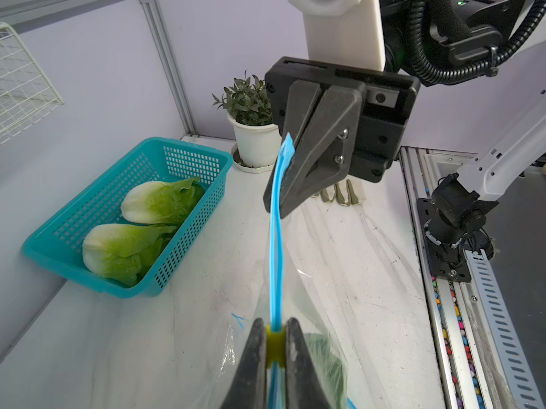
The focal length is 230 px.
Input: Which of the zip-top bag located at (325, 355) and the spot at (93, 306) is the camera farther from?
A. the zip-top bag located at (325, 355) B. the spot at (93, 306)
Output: B
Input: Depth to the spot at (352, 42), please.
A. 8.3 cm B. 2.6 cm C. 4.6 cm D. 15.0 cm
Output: D
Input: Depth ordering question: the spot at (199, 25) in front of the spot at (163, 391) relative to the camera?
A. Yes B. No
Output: B
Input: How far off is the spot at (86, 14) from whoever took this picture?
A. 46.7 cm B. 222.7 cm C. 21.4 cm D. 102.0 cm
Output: A
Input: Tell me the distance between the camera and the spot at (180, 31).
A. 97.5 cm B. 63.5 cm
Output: B
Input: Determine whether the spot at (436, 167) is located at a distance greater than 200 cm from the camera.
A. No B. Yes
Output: A
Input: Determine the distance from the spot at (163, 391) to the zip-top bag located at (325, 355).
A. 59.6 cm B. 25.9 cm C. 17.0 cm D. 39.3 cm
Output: B
